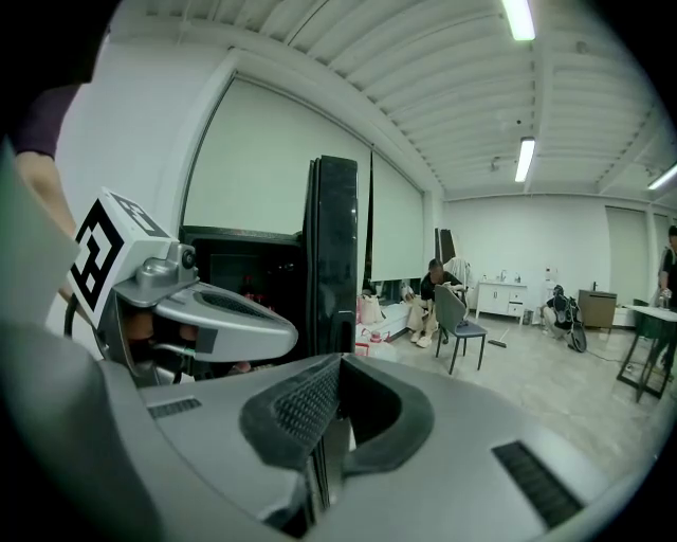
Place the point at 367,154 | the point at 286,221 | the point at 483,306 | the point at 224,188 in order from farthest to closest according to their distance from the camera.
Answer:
1. the point at 483,306
2. the point at 367,154
3. the point at 286,221
4. the point at 224,188

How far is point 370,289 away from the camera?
2193mm

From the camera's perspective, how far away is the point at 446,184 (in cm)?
322.8

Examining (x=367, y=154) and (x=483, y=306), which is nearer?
(x=367, y=154)

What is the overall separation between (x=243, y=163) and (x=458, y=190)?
15.038 ft

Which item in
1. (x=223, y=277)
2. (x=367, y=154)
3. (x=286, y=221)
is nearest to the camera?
(x=223, y=277)

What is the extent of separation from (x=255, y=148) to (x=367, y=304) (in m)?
1.789

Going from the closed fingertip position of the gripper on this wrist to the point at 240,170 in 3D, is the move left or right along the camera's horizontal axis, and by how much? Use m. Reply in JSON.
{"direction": "left", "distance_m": 0.736}

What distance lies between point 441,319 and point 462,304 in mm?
355

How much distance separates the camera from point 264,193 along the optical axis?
1.105m

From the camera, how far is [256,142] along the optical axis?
97.8 centimetres

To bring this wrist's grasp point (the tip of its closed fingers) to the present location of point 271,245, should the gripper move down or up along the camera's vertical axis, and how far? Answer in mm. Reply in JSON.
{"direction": "up", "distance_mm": 143}

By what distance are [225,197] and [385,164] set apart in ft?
7.472

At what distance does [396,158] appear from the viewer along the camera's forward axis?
2180 millimetres

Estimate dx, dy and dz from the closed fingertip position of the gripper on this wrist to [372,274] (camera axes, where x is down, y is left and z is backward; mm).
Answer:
(-19, -408, -1931)

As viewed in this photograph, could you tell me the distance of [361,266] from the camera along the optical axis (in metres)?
1.977

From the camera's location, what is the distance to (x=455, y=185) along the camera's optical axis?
3189 mm

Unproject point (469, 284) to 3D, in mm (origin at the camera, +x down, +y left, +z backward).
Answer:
(195, -2043, -2170)

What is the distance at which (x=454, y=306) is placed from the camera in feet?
4.003

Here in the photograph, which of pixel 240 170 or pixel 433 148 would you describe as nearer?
pixel 240 170

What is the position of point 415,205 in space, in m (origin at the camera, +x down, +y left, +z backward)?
(-1.347, -1.494, -2.955)

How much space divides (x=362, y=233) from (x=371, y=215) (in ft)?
0.976

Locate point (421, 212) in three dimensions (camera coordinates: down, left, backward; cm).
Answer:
(-132.4, -176.4, -320.7)

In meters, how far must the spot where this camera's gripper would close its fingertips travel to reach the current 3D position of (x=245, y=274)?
0.721

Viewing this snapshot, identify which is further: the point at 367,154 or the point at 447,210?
the point at 447,210

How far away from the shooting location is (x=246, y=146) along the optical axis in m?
0.937

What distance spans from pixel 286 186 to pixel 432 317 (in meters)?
2.280
